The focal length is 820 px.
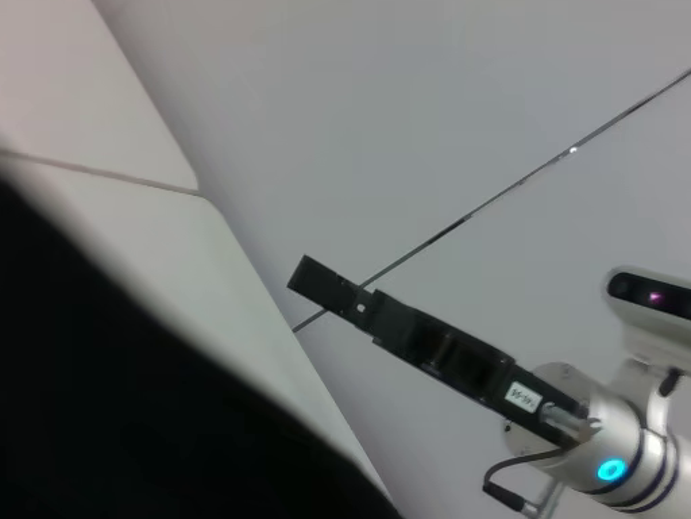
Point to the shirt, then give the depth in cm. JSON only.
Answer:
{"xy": [84, 460], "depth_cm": 40.9}

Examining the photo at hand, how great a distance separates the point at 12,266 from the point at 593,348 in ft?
1.701

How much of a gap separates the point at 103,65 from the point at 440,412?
457 millimetres

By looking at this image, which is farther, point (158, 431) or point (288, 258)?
point (288, 258)

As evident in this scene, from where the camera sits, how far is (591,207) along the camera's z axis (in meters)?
0.759

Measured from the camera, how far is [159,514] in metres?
0.436

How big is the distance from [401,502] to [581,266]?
0.932ft

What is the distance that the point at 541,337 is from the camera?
772mm

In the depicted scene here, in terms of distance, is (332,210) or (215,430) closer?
(215,430)

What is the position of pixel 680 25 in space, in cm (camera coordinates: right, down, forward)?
(29.4, -20.5, 73.7)

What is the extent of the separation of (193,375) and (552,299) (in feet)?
1.188

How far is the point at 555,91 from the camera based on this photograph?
2.503ft

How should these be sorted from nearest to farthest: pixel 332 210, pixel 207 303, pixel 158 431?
pixel 158 431, pixel 207 303, pixel 332 210

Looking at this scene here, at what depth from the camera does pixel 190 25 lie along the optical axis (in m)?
0.844

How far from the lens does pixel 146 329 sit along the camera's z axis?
54.9 cm

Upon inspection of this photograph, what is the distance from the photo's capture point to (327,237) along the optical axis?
0.817 meters

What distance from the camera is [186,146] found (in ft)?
2.785

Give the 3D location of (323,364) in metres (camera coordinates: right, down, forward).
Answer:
(-0.022, 0.105, 0.816)
